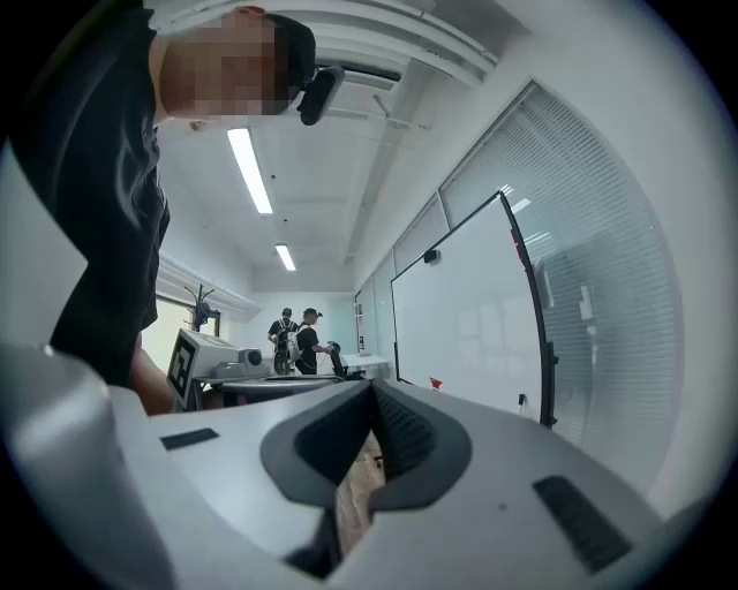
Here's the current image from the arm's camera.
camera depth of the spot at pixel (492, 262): 2.0 feet.
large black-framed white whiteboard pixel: (460, 310)
